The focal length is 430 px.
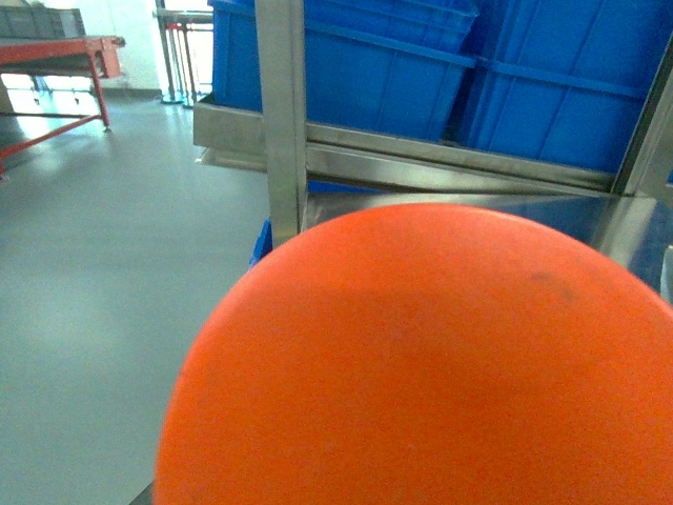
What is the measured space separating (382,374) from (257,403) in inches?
0.75

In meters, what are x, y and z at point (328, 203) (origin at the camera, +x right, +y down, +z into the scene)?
(-0.022, -0.093, 0.674)

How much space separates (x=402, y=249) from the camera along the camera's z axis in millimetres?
79

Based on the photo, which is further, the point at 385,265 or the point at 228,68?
the point at 228,68

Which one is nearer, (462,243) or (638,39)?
(462,243)

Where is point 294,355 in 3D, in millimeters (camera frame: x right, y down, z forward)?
(-7, 15, 66)

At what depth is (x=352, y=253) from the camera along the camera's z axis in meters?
0.078

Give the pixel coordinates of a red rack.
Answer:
(53, 46)

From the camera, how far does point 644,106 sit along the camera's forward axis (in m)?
0.693

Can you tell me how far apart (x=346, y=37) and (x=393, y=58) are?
9.1 centimetres

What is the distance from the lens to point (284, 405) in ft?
0.204

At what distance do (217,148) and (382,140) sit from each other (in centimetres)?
28.5

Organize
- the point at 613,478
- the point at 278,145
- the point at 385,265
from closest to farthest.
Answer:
the point at 613,478, the point at 385,265, the point at 278,145

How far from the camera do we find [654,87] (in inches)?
26.34

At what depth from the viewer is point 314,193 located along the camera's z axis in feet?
2.301

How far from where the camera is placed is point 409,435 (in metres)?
0.060

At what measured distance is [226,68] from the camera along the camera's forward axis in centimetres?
73.8
